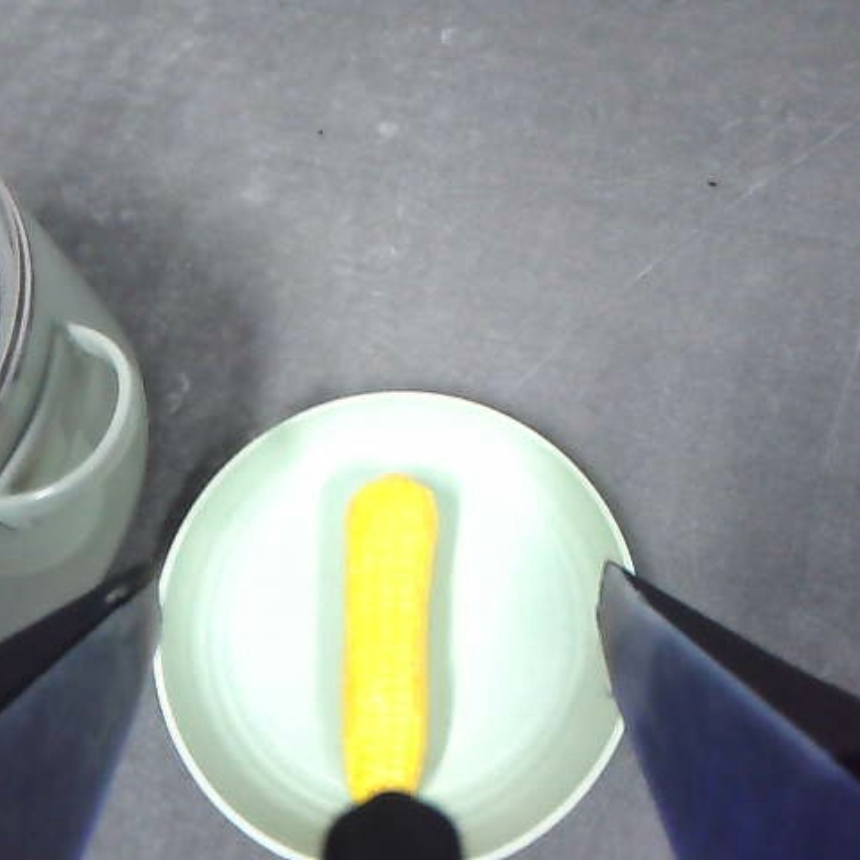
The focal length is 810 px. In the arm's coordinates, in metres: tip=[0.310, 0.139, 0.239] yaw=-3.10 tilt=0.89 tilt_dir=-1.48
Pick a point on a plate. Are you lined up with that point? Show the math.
Plate: pixel (240, 592)
Spot straight below the gripper: (404, 755)
Gap right in the picture ≈ -0.073 m
Gap up in the picture ≈ 0.071 m
Picture right, in the arm's axes = (cos(yaw), sin(yaw)) = (cos(-3.10), sin(-3.10)) = (-0.999, -0.042)
Picture up, in the arm's axes = (-sin(yaw), cos(yaw)) = (0.042, -0.999)
Move = gap right · picture right + gap up · picture up = -0.073 · (-0.999, -0.042) + 0.071 · (0.042, -0.999) = (0.076, -0.068) m
Target = tip + move = (0.310, 0.139) + (0.076, -0.068) = (0.386, 0.071) m
Length of the move = √(0.076² + (-0.068)²) = 0.102 m
Lined up (within 0.02 m)? 0.102 ≥ 0.02, so no
